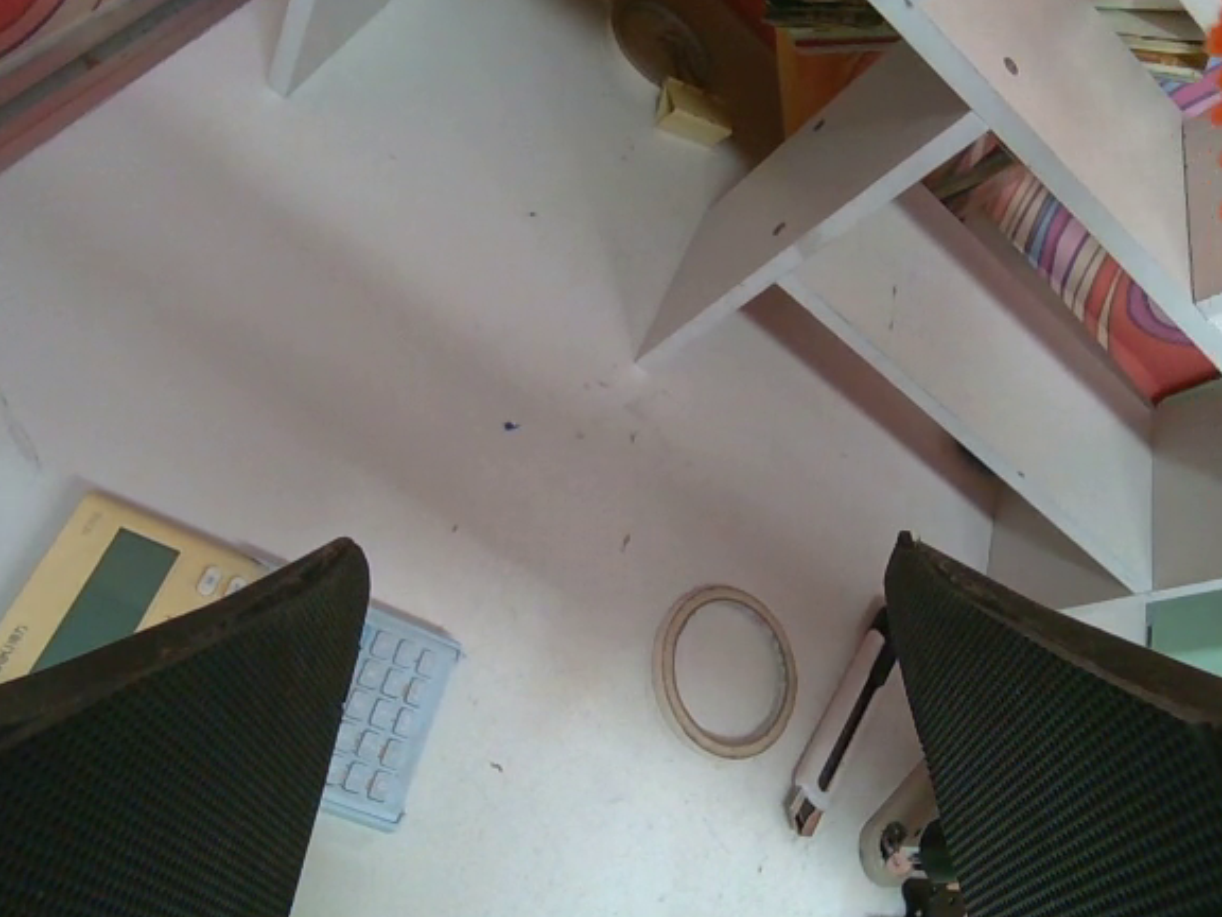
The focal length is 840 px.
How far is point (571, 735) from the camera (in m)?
0.40
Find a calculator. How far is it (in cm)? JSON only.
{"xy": [406, 659], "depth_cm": 35.4}
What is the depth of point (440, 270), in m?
0.45
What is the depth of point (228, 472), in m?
0.35
